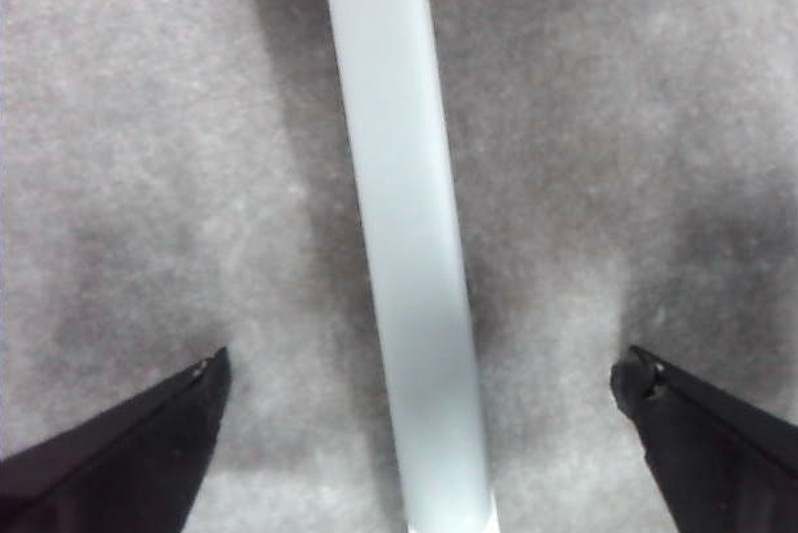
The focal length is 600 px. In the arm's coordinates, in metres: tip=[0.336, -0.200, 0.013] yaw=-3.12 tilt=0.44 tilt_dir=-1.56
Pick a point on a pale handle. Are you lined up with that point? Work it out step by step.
Pale handle: pixel (404, 262)
Where the gripper would land: (427, 369)
Error right in the picture ≈ -0.005 m
Error up in the picture ≈ 0.023 m
Picture right, in the arm's axes = (cos(yaw), sin(yaw)) = (cos(-3.12), sin(-3.12)) = (-1.000, -0.022)
Picture up, in the arm's axes = (-sin(yaw), cos(yaw)) = (0.022, -1.000)
Move = error right * picture right + error up * picture up = -0.005 * (-1.000, -0.022) + 0.023 * (0.022, -1.000) = (0.006, -0.023) m
Target = tip + move = (0.336, -0.200) + (0.006, -0.023) = (0.342, -0.223) m
Distance to move = sqrt(0.006^2 + (-0.023)^2) = 0.024 m
Lined up (within 0.02 m)? 0.024 >= 0.02, so no
